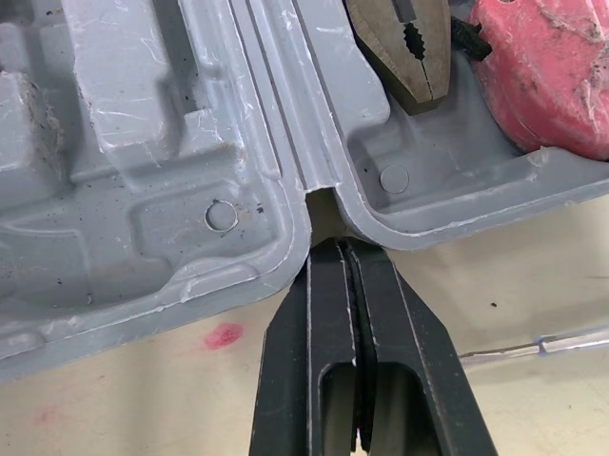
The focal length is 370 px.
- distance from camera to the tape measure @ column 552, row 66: 9 cm
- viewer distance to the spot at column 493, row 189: 9 cm
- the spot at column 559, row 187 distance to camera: 9 cm
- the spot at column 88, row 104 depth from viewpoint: 8 cm
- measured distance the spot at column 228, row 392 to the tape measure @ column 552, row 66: 12 cm
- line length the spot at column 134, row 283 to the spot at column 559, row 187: 11 cm
